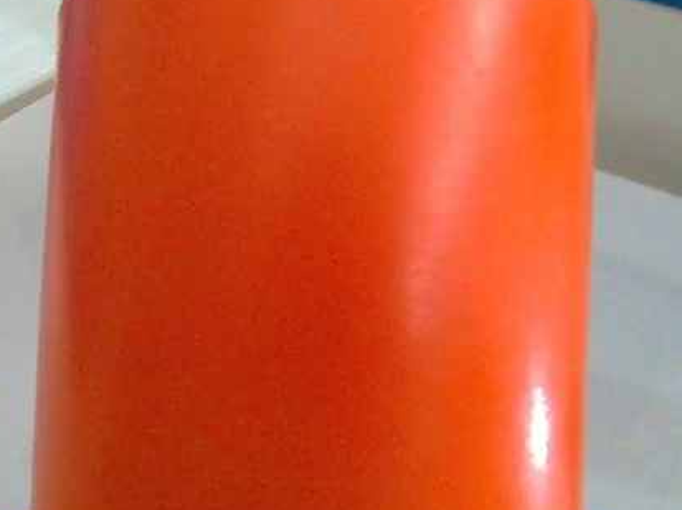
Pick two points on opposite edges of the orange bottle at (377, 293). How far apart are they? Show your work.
Physical size: about 5.3 cm
Edges: (45, 284), (584, 300)
Apparent size = sqrt((584 - 45)^2 + (300 - 284)^2) = 539 px
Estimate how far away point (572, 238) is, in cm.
6.1
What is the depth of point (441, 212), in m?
0.054
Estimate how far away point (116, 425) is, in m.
0.056
